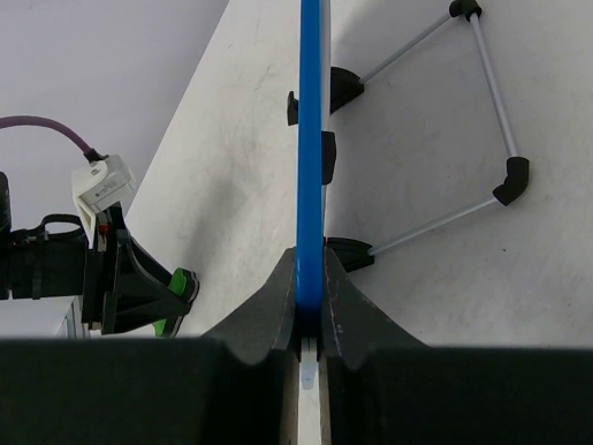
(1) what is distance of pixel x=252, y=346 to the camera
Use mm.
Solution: Approximately 75 mm
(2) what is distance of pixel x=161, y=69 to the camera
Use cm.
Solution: Approximately 76.2 cm
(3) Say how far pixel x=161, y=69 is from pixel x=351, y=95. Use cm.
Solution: Approximately 51.0 cm
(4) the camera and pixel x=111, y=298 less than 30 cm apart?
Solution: No
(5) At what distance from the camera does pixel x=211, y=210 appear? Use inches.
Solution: Approximately 20.2 in
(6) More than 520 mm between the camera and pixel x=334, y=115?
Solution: No
